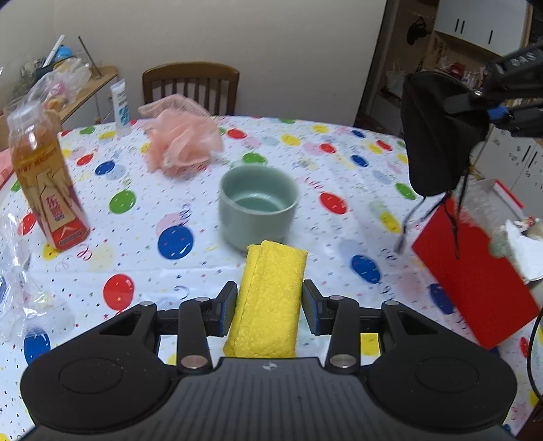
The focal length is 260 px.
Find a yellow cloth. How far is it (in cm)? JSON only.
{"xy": [264, 323], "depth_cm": 12.3}
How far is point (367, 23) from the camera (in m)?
0.895
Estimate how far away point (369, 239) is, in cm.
33.0
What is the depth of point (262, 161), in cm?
42.6
